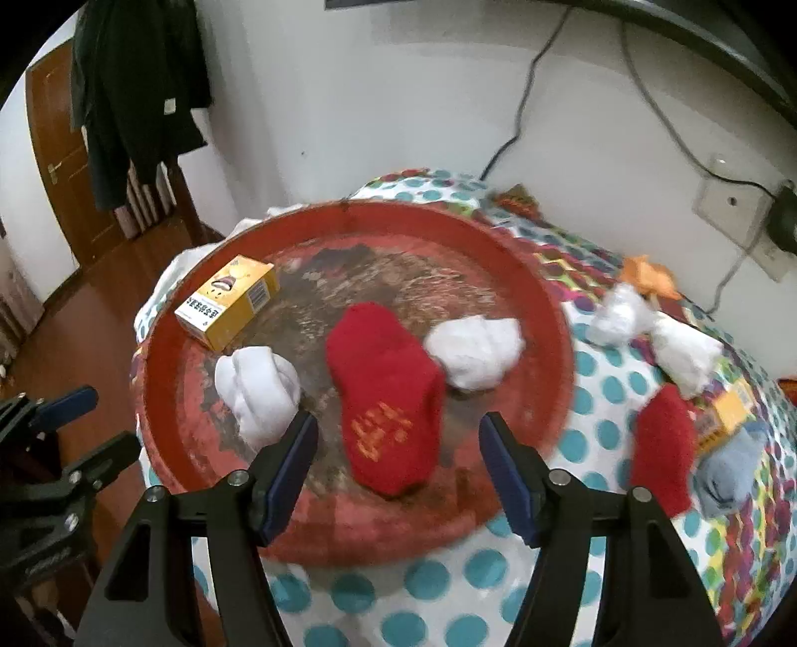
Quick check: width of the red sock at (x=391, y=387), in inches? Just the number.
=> 2
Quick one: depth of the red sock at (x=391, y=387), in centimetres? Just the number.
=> 16
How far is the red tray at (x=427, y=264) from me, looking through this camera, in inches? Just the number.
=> 12
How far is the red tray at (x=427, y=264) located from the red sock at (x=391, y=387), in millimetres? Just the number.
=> 172
